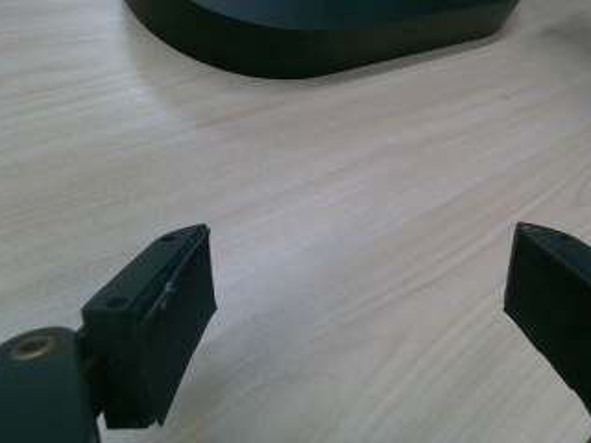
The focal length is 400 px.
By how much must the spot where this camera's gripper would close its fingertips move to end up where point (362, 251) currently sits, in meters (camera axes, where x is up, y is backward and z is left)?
(-0.005, -0.053, -0.011)

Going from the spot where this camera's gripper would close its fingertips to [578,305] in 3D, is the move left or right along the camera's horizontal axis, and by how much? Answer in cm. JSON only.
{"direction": "right", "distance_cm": 3.5}

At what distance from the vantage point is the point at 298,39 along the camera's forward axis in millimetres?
189

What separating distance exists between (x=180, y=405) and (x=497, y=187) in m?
0.177

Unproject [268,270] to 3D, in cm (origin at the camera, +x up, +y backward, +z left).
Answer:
(-1.9, -15.3, 1.0)

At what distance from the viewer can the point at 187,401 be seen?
0.125 meters

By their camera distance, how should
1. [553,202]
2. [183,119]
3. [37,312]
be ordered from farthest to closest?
1. [553,202]
2. [183,119]
3. [37,312]

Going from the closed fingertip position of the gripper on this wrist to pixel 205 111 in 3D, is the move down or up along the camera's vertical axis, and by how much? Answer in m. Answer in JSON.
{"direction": "up", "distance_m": 0.058}

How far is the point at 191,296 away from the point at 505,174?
0.615 feet

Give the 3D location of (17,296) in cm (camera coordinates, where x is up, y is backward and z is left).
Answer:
(-2.4, -13.1, 8.7)

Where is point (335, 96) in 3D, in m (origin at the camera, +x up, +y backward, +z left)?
(0.066, -0.210, -0.021)

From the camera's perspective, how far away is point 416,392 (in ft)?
0.461

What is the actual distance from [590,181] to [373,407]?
19.0 cm

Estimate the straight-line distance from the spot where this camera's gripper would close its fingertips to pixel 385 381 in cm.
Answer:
5.8

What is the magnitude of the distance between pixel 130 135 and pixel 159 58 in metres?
0.050

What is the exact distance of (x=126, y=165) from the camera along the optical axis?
16.3 cm

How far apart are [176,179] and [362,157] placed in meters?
0.086

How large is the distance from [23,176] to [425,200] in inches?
6.50

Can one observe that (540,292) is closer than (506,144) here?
Yes

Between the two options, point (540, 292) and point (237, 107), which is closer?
point (540, 292)

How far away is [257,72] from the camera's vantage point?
0.663 ft

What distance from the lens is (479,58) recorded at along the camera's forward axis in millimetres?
262

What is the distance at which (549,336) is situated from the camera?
0.258 ft

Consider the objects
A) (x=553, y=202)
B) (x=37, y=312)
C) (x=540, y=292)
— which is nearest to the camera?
(x=540, y=292)

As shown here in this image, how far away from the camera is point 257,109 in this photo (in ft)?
0.635

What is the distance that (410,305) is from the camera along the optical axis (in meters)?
0.157
